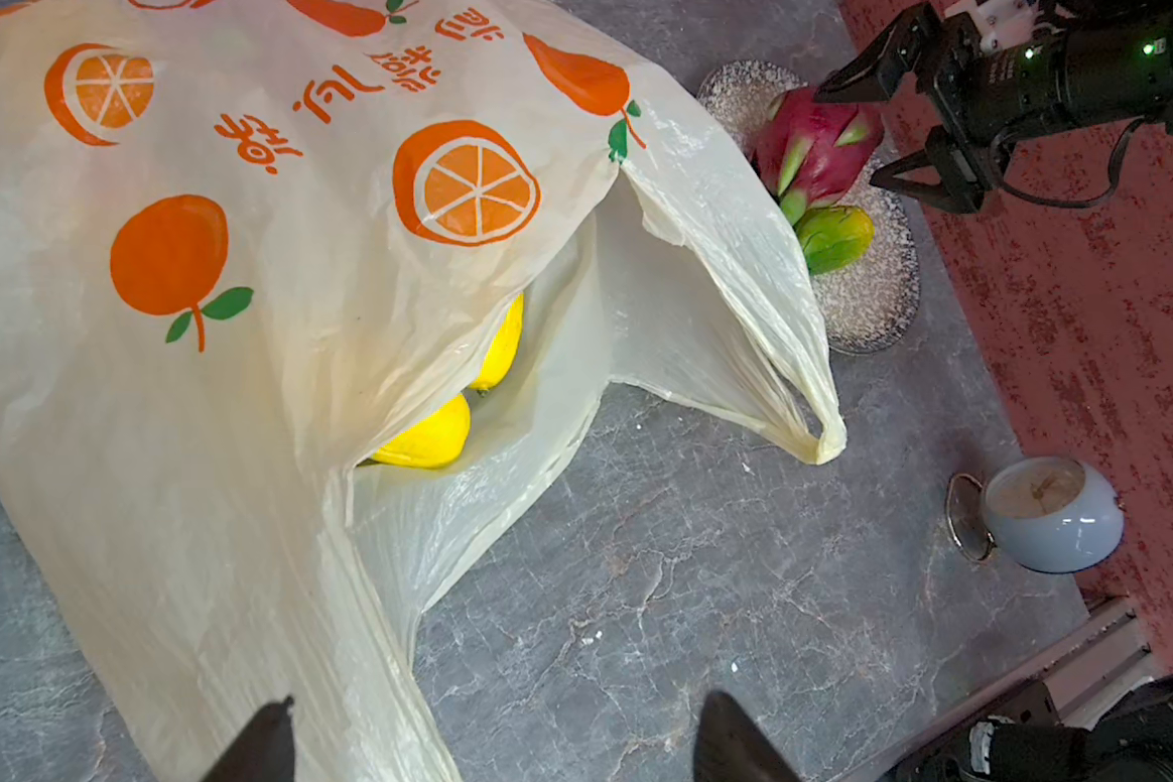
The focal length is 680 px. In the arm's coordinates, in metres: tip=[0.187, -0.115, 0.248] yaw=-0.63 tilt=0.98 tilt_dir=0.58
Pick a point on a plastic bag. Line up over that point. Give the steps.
Plastic bag: pixel (212, 192)
Where the gripper would land: (329, 705)
Gap right in the picture ≈ -0.046 m
Gap up in the picture ≈ 0.148 m
Picture right, in the arm's axes = (cos(yaw), sin(yaw)) = (cos(-0.63), sin(-0.63)) = (0.808, -0.589)
Picture up, in the arm's axes = (-sin(yaw), cos(yaw)) = (0.589, 0.808)
Move = gap right × picture right + gap up × picture up = -0.046 × (0.808, -0.589) + 0.148 × (0.589, 0.808) = (0.050, 0.147) m
Target = tip + move = (0.187, -0.115) + (0.050, 0.147) = (0.237, 0.032) m
Length of the move = √(0.050² + 0.147²) = 0.155 m
Lined up before moving (within 0.02 m)? 0.155 ≥ 0.02, so no
